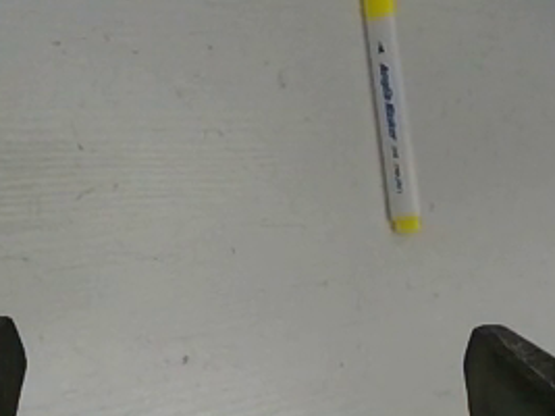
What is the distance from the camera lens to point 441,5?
0.378 meters

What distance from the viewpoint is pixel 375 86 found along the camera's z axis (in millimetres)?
353

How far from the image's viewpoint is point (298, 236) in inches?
13.07

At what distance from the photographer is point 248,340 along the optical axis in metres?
0.318

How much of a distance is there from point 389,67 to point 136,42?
10.9 cm

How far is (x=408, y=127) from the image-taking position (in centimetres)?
35.1

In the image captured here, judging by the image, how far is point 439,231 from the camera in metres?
0.366

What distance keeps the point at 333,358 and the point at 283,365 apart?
0.93 inches

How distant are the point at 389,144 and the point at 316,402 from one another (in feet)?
0.369

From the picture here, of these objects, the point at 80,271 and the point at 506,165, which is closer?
the point at 80,271

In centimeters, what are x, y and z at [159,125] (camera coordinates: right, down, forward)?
(-4.5, -3.1, 30.9)

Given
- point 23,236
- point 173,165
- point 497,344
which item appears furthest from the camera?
point 173,165

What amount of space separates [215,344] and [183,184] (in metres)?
0.062

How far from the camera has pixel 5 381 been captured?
0.467ft

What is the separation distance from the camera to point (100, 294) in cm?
29.2

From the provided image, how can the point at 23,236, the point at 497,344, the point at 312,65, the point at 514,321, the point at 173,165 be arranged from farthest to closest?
the point at 514,321, the point at 312,65, the point at 173,165, the point at 23,236, the point at 497,344

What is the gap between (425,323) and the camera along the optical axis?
35.8cm

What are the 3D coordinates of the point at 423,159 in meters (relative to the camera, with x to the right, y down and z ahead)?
(0.065, -0.021, 0.366)

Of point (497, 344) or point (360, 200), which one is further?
point (360, 200)

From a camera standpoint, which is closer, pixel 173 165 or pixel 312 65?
pixel 173 165

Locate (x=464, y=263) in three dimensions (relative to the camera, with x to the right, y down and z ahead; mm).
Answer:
(85, 25, 371)

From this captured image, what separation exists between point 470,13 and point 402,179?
0.310ft
